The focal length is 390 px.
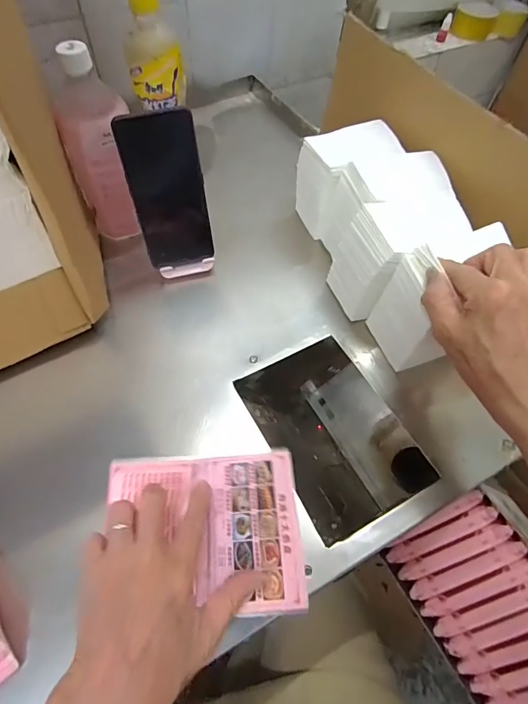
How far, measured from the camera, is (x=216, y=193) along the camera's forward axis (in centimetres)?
54.8

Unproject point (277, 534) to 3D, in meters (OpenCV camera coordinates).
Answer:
(0.010, 0.150, 0.322)

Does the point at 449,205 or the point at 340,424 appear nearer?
the point at 449,205

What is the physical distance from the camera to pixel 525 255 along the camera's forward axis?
0.31 meters

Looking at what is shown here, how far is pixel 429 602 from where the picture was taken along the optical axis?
15.41 inches

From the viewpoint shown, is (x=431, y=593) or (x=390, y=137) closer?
(x=431, y=593)

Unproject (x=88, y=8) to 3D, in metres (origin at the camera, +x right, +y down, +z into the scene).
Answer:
(-0.241, -0.470, 0.506)

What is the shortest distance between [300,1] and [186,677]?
34.82 inches

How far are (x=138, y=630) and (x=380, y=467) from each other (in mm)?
356

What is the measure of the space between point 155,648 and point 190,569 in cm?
4.7

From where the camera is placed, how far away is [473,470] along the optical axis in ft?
1.21

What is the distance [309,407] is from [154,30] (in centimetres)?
49.1

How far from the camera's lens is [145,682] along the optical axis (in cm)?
22.9

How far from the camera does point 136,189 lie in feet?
1.28

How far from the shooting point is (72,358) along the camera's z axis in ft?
2.28

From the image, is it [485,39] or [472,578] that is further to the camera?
[485,39]

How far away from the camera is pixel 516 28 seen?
920 millimetres

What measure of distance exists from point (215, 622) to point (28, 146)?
36.4 centimetres

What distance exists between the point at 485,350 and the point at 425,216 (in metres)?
0.19

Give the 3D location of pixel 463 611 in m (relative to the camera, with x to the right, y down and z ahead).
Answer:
(0.185, 0.242, 0.379)

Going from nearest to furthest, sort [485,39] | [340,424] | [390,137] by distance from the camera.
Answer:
[390,137], [340,424], [485,39]

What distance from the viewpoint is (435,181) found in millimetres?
426

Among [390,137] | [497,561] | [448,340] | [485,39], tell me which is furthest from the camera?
[485,39]
